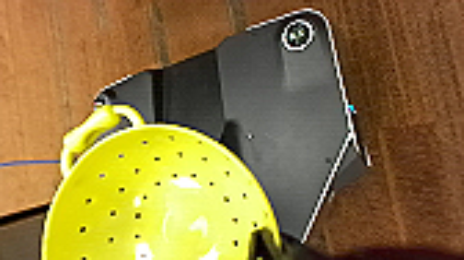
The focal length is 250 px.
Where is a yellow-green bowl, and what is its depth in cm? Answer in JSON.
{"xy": [158, 200], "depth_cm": 15.4}
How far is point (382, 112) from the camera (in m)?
0.620
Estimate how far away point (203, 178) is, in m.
0.152
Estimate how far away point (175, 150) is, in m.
0.148
